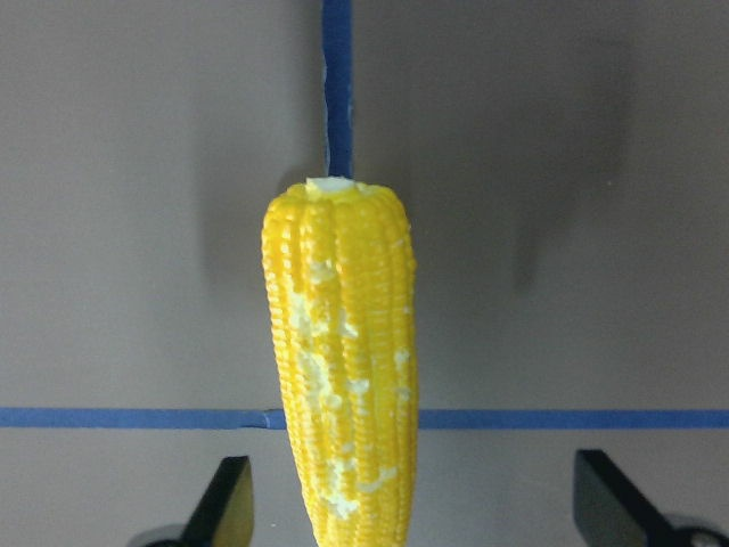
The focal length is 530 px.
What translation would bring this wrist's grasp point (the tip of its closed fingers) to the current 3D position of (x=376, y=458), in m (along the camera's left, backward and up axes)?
(0.009, -0.022, -0.006)

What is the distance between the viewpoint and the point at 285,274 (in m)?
0.163

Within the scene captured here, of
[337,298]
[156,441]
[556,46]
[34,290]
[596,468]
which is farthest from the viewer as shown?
[156,441]

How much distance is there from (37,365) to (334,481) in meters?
0.136

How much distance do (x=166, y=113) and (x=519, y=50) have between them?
0.127 meters

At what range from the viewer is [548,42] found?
0.184 meters

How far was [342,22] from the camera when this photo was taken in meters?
0.180

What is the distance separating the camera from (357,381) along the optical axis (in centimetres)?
16.9

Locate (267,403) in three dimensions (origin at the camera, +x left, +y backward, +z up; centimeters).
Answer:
(4.4, -22.9, -5.6)

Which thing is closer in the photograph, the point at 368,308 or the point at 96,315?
the point at 368,308

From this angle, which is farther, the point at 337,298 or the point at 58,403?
the point at 58,403

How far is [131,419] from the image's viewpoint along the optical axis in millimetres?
230

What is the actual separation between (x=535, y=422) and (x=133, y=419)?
6.94 inches

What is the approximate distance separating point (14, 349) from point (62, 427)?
0.132 feet

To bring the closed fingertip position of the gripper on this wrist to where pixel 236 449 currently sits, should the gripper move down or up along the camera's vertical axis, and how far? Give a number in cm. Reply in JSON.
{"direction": "down", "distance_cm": 2.0}

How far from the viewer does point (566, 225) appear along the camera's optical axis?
20.5cm

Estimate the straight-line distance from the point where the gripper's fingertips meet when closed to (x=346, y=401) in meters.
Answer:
0.028

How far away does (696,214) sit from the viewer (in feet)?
0.673

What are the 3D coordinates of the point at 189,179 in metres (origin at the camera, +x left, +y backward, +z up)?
(0.066, -0.196, 0.036)

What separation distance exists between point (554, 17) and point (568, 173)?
55mm

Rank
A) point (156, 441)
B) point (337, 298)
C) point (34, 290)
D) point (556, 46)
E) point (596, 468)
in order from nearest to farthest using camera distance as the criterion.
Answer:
point (596, 468), point (337, 298), point (556, 46), point (34, 290), point (156, 441)

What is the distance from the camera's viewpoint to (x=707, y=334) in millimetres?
222

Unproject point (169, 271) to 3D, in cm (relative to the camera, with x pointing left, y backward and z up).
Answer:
(7.8, -20.8, 0.2)

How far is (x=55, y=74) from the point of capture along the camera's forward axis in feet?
0.602

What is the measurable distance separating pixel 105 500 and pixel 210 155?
6.64 inches

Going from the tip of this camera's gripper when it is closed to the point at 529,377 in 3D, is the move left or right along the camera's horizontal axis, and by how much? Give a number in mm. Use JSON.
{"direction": "right", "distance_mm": 57}

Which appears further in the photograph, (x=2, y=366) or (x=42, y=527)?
(x=42, y=527)
